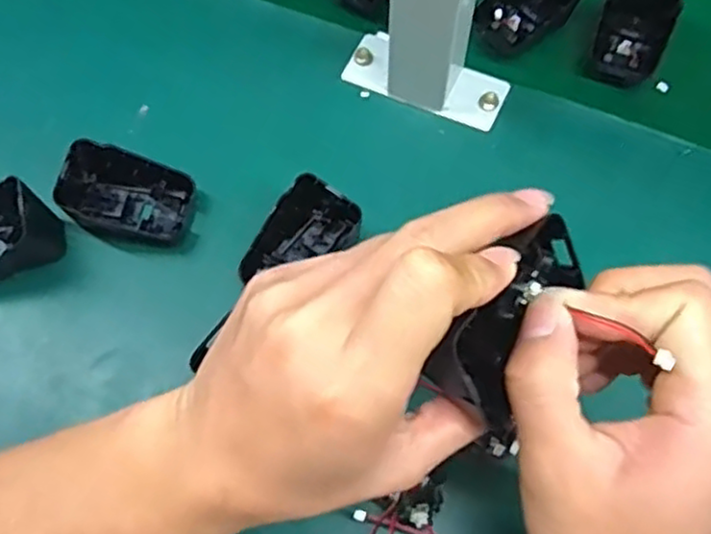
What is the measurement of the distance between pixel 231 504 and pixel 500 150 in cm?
28.9

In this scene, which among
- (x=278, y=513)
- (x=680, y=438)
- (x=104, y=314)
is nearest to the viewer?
(x=680, y=438)

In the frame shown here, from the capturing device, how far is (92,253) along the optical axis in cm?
41.8

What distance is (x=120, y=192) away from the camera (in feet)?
1.371

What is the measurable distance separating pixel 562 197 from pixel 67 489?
0.333 meters

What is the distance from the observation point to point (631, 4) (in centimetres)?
45.2

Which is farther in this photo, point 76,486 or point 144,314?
point 144,314

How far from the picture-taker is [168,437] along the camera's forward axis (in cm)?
24.1

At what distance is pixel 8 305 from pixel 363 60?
0.268 metres

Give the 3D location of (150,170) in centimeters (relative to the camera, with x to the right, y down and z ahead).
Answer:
(-12.3, -5.8, 41.7)

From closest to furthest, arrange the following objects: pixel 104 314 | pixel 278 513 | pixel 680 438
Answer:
1. pixel 680 438
2. pixel 278 513
3. pixel 104 314

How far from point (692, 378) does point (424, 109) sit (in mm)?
278

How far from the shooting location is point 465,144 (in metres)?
0.437

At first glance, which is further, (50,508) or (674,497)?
(50,508)

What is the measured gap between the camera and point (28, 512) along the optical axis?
23.6 centimetres

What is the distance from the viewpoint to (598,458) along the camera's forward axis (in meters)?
0.218

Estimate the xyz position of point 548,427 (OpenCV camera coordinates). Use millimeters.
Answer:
(61, 51, 219)

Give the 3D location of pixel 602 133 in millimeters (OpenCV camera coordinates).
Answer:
(154, -83, 433)

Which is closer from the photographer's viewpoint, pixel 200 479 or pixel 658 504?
pixel 658 504

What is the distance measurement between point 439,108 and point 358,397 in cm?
28.5

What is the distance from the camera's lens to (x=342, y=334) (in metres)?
0.198

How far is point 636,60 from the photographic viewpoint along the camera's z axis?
17.88 inches

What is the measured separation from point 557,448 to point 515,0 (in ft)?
1.148
